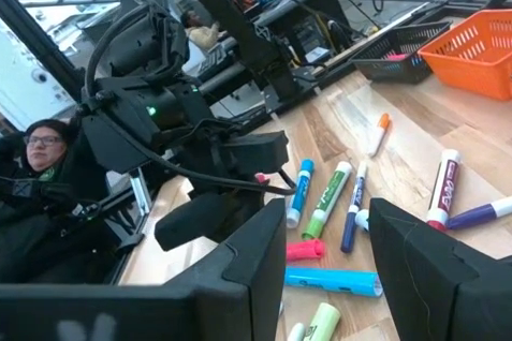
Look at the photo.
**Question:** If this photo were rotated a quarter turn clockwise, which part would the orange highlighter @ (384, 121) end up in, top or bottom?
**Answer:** Bottom

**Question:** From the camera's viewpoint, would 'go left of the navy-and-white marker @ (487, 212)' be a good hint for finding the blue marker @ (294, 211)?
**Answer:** Yes

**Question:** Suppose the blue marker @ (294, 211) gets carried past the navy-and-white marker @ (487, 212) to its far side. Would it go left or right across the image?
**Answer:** Right

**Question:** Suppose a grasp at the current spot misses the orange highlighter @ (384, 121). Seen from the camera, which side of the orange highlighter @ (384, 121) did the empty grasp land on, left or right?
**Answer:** Left

